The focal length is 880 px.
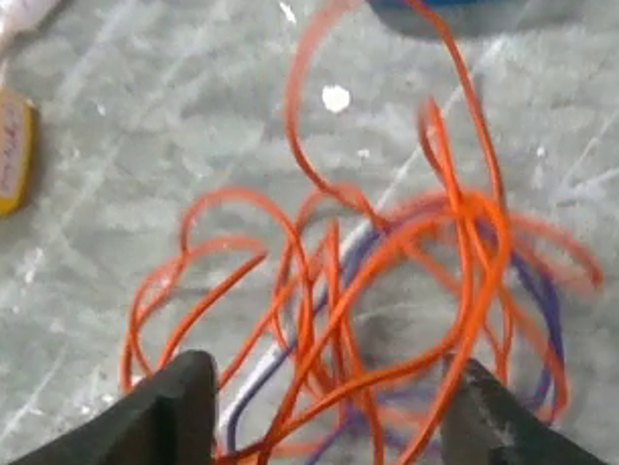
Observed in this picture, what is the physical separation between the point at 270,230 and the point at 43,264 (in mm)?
76

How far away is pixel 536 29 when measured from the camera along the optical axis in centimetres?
20.8

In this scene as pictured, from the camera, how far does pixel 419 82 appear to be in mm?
219

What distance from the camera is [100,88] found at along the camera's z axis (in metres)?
0.27

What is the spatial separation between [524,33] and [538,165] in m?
0.03

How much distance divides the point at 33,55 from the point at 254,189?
0.307 feet

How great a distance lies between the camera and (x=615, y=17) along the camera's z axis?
20.0 cm

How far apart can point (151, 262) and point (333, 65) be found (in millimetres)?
74

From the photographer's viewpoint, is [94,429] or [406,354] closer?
[94,429]

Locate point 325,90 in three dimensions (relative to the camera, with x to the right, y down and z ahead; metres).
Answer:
(0.005, -0.037, 0.231)

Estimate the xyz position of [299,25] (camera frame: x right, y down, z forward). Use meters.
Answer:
(-0.002, -0.055, 0.238)

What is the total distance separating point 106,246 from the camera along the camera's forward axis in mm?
255

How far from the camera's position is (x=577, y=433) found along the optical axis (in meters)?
0.19

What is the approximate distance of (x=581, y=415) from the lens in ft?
0.62

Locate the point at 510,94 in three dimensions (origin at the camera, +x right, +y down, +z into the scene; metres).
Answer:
(0.048, -0.033, 0.208)

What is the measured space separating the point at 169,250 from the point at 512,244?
96mm

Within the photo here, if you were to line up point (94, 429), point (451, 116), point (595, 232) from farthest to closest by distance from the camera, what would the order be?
point (451, 116)
point (595, 232)
point (94, 429)

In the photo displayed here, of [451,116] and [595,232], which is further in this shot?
[451,116]

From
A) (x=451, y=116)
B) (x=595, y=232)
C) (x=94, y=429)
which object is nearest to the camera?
(x=94, y=429)

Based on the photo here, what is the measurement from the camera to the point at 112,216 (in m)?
0.26

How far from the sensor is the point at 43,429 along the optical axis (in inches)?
10.05

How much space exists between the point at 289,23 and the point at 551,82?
2.91 inches
